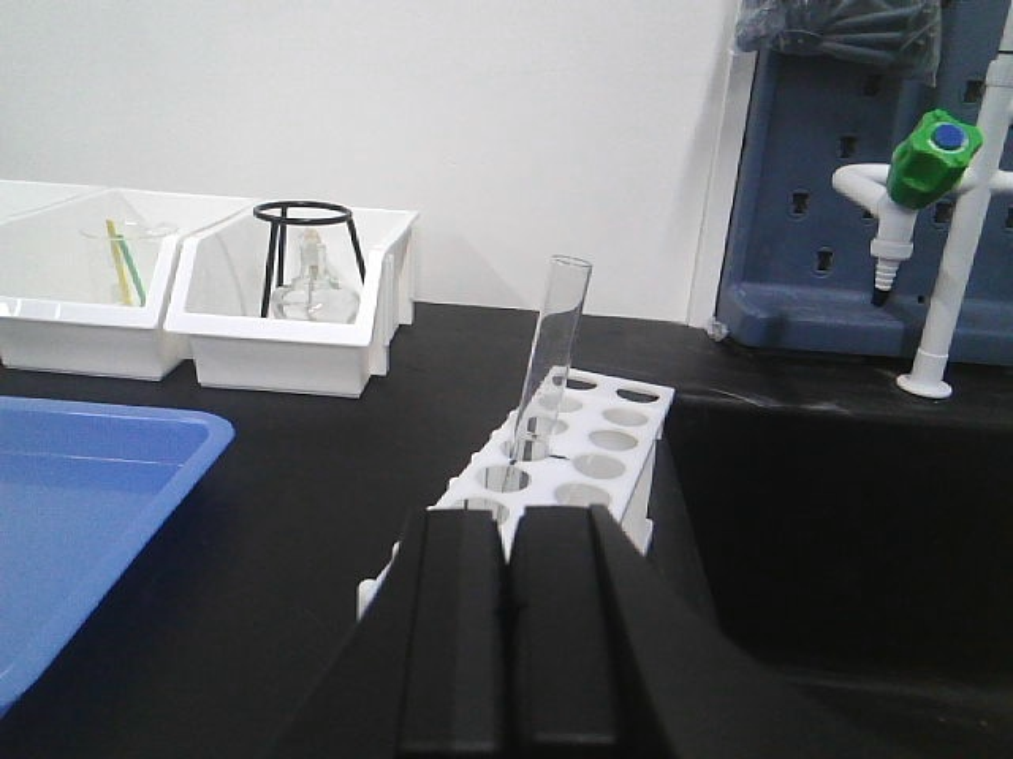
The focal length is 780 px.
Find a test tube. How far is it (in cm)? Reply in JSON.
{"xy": [550, 356], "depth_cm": 32.9}
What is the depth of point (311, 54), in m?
0.781
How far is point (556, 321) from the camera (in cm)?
32.7
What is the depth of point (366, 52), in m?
0.778
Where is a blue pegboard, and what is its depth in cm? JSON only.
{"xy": [796, 277], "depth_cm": 80.1}
